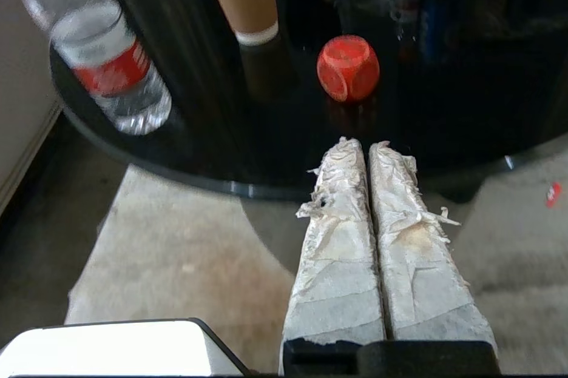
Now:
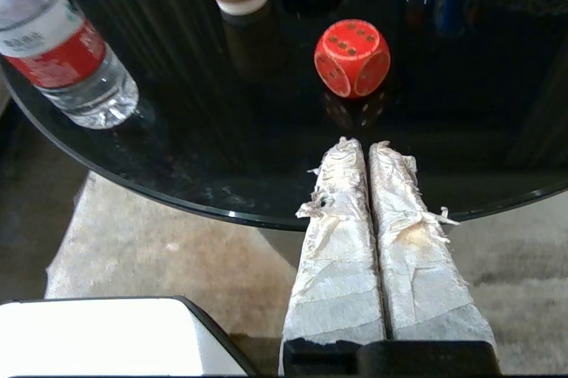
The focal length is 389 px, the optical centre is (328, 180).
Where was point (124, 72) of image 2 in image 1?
[161, 86]
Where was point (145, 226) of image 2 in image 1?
[162, 250]
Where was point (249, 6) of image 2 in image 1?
[262, 37]
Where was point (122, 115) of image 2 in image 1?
[156, 123]
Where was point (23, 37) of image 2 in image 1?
[91, 49]
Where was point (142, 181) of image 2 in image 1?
[174, 170]
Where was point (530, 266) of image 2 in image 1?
[528, 275]
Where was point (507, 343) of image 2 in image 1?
[511, 349]
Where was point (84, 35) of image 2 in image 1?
[135, 51]
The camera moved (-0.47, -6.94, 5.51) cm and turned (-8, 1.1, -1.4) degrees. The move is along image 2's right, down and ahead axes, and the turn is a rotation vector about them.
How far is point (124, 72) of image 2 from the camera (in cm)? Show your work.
In image 1: (161, 86)
Lens distortion: small
Without the rotation = (161, 86) rotated by (8, -1.1, 1.4) degrees = (147, 21)
Disparity in y = 21 - 72 = -51 px
Pixels from centre = 21 - 180 = -159 px
Depth = (focal length * move down - pixels from centre * move ahead) / disparity = (389 * (-6.94) - (-159) * 5.51) / (-51) = (-2699.66 - (-876.09)) / (-51) = -1823.57 / (-51) = 35.8 cm
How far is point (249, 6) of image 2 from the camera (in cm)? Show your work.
In image 1: (262, 37)
Lens distortion: small
Without the rotation = (262, 37) rotated by (8, -1.1, 1.4) degrees = (254, -31)
Disparity in y = -31 - 6 = -37 px
Pixels from centre = -31 - 180 = -211 px
Depth = (focal length * move down - pixels from centre * move ahead) / disparity = (389 * (-6.94) - (-211) * 5.51) / (-37) = (-2699.66 - (-1162.61)) / (-37) = -1537.05 / (-37) = 41.5 cm
